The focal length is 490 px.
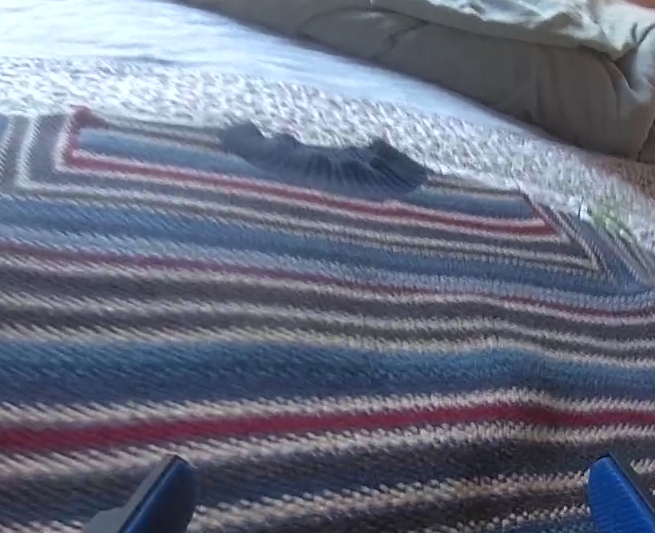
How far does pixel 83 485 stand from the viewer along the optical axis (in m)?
0.138

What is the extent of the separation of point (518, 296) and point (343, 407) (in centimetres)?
17.4

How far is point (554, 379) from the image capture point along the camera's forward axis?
252 millimetres

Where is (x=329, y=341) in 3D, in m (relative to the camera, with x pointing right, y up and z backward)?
(0.001, -0.035, -0.226)

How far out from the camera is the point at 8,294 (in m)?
0.183

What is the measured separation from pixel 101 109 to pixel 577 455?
445mm

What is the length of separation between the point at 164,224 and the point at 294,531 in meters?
0.178

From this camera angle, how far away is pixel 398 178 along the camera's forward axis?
1.389 ft

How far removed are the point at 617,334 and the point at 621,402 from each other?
7.4 cm

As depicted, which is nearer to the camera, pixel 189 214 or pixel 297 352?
pixel 297 352

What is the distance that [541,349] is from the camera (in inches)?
10.63

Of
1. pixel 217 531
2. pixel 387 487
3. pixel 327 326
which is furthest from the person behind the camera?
pixel 327 326

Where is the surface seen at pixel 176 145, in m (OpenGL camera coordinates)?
(-0.114, 0.091, -0.349)

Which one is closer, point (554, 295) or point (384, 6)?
point (554, 295)

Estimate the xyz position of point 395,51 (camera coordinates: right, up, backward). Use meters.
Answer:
(0.107, 0.370, -0.780)

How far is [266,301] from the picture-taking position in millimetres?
236

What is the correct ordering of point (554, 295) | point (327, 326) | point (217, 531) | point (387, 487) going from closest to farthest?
point (217, 531) → point (387, 487) → point (327, 326) → point (554, 295)

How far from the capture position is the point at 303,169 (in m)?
0.384

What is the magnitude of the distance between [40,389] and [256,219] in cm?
17.2

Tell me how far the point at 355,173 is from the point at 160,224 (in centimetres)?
19.0

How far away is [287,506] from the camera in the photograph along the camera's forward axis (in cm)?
15.4

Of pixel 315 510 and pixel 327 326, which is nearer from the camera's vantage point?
pixel 315 510

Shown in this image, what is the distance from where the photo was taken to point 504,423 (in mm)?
209
